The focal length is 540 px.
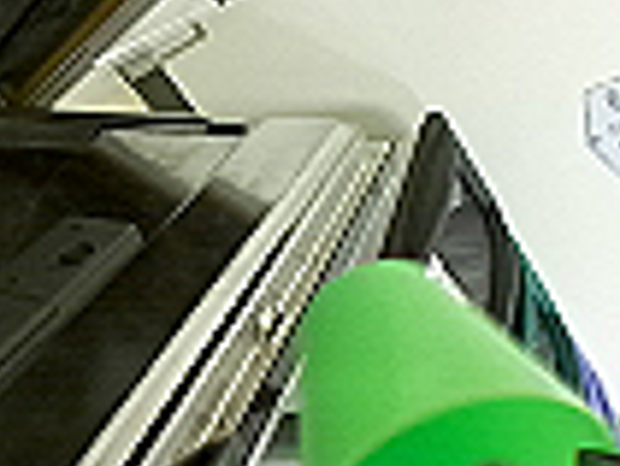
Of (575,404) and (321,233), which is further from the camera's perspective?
(321,233)

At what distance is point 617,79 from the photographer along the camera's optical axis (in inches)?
35.57

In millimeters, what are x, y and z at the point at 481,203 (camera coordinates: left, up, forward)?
(-341, 59, 1062)

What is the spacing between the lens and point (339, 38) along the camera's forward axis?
41.24 inches

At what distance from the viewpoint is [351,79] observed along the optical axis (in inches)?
42.83

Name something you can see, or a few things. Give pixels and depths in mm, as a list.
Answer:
- bowl (428, 380): 156 mm

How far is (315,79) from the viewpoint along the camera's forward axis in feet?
3.670

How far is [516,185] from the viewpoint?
1.080m

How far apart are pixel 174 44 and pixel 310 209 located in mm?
684

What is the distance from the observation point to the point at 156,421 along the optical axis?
0.280 metres

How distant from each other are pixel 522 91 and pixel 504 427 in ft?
3.103

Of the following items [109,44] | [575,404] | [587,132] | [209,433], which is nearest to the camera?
[575,404]

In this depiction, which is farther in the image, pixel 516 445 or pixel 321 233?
pixel 321 233

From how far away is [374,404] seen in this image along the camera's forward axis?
0.157 metres

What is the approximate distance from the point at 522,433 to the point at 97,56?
735 millimetres

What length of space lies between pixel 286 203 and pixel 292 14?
0.756 m

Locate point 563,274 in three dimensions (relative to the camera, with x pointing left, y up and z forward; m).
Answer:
(-0.554, -0.090, 1.159)

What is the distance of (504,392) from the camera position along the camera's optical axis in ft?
0.478
